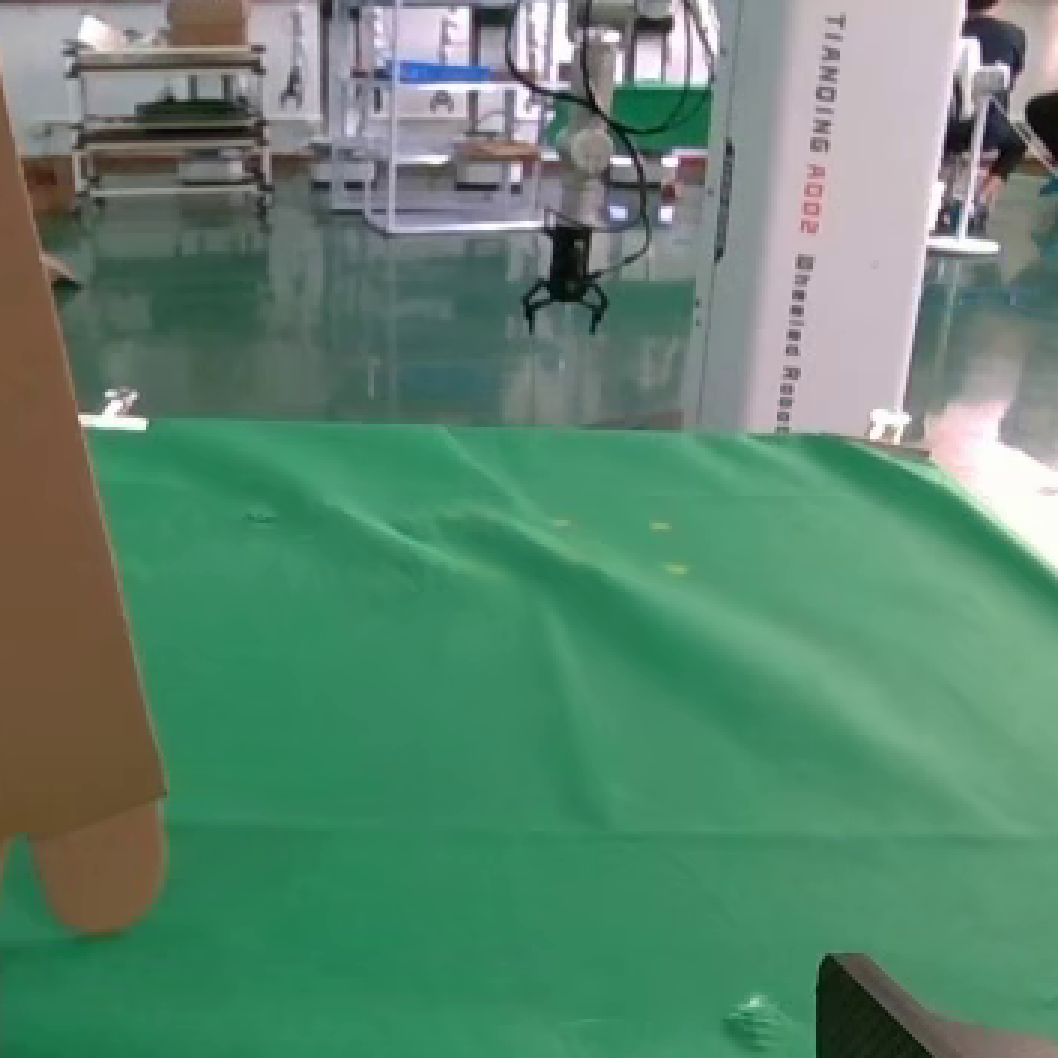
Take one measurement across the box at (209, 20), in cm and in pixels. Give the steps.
Actual size ≈ 20.3 cm
Opposite edges: (171, 20), (249, 20)
Size in pixels = 249 - 171 = 78 px
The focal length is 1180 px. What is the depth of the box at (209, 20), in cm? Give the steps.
Depth = focal length × actual size / size in pixels = 1180 × 20.3 / 78 = 307.1 cm
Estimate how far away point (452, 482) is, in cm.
69.0
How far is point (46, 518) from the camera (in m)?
0.361
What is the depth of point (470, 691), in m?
0.499
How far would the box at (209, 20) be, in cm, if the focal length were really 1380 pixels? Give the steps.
Depth = focal length × actual size / size in pixels = 1380 × 20.3 / 78 = 359.2 cm
